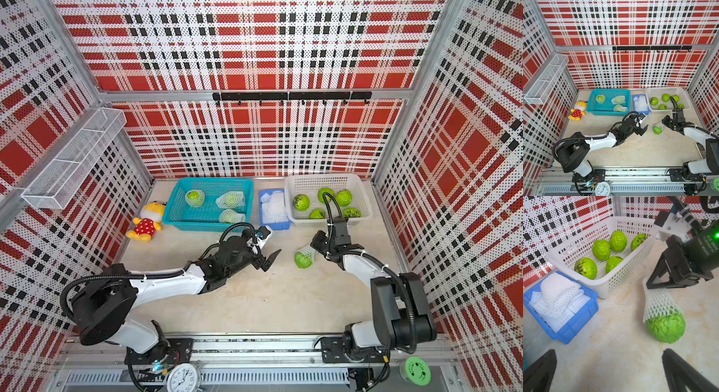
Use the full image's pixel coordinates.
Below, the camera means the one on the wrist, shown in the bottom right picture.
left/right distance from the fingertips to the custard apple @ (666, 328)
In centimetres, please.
It comes to 10.4 centimetres right.

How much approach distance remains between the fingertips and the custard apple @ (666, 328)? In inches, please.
3.5 inches forward.

